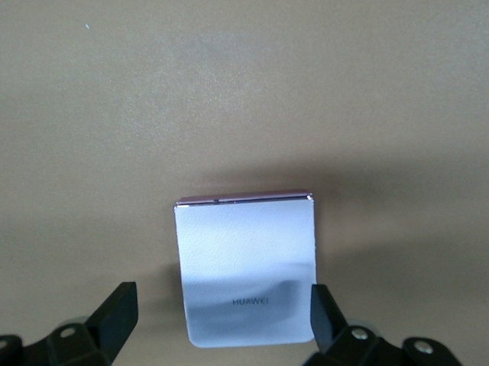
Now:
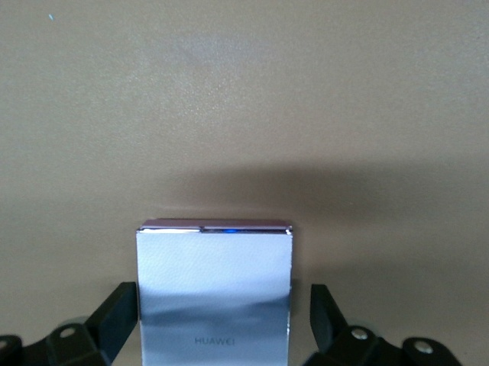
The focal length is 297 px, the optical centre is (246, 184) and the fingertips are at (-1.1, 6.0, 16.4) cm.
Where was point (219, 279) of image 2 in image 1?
[250, 244]
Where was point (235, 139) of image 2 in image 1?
[256, 121]
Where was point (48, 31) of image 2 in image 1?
[86, 39]
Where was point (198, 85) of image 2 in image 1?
[219, 73]
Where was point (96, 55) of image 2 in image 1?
[128, 55]
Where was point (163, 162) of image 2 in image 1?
[193, 146]
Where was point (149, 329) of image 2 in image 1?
[191, 301]
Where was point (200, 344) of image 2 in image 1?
[237, 305]
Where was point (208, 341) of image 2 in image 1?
[244, 302]
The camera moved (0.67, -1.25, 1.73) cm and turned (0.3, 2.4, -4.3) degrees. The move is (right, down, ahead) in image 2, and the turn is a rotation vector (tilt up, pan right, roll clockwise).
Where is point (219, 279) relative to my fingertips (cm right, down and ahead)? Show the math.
Same point in image 1: (250, 244)
Lens distortion: small
Without the rotation = (250, 244) rotated by (-0.3, -2.4, 4.3) degrees = (233, 245)
Disparity in y = 245 − 279 = -34 px
Pixels from centre = 245 − 184 = 61 px
Depth = (focal length × move down − pixels from centre × move ahead) ÷ disparity = (297 × (-1.25) − 61 × 1.73) ÷ (-34) = (-371.25 − 105.53) ÷ (-34) = -476.78 ÷ (-34) = 14.0 cm
Right of the camera = (x − centre x) × depth ÷ focal length = (219 − 246) × 14.0 ÷ 297 = -1.3 cm
Down from the camera = (y − centre y) × depth ÷ focal length = (279 − 184) × 14.0 ÷ 297 = 4.5 cm
From the fingertips = (right, down, depth) − fingertips = (-1.3, 4.5, 14.0) − (-1.1, 6.0, 16.4) = (-0.2, -1.5, -2.4) cm
Between the fingers? maybe
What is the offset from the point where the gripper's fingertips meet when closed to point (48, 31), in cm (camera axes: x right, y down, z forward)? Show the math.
Same point in image 1: (86, 39)
Lens distortion: small
Without the rotation = (86, 39) rotated by (-0.3, -2.4, 4.3) degrees = (82, 25)
Disparity in x = 82 − 48 = 34 px
Pixels from centre = 82 − 246 = -164 px
Depth = (focal length × move right − pixels from centre × move ahead) ÷ disparity = (297 × 0.67 − (-164) × 1.73) ÷ 34 = (198.99 − (-283.72)) ÷ 34 = 482.71 ÷ 34 = 14.2 cm
Right of the camera ≈ -9.6 cm
Down from the camera ≈ -7.4 cm
From the fingertips = (right, down, depth) − fingertips = (-9.6, -7.4, 14.2) − (-1.1, 6.0, 16.4) = (-8.5, -13.4, -2.2) cm
Between the fingers? no
